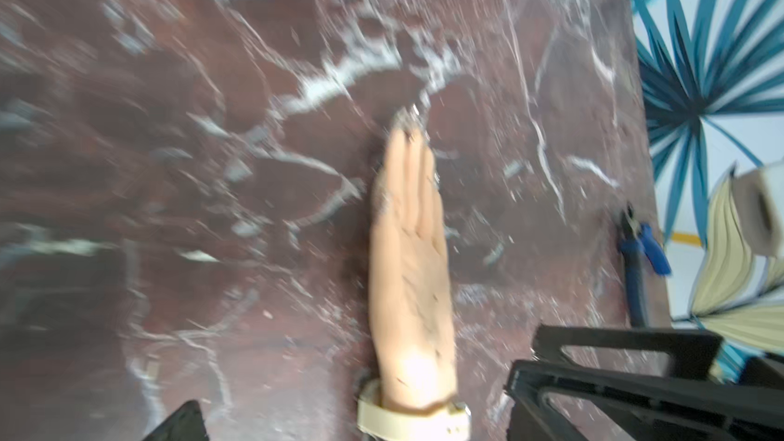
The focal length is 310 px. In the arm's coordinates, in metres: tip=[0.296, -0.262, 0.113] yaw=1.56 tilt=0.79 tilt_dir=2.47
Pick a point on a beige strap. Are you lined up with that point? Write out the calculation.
Beige strap: pixel (438, 431)
Spot straight below the gripper: (265, 350)
Offset right in the picture ≈ 0.079 m
Offset up in the picture ≈ -0.038 m
Picture right, in the arm's axes = (cos(yaw), sin(yaw)) = (cos(1.56), sin(1.56)) = (0.011, 1.000)
Picture up, in the arm's axes = (-sin(yaw), cos(yaw)) = (-1.000, 0.011)
Move = offset right * picture right + offset up * picture up = 0.079 * (0.011, 1.000) + (-0.038) * (-1.000, 0.011) = (0.039, 0.079) m
Target = tip + move = (0.296, -0.262) + (0.039, 0.079) = (0.335, -0.183) m
Length of the move = sqrt(0.039^2 + 0.079^2) = 0.088 m
Lined up (within 0.02 m)? 0.088 >= 0.02, so no
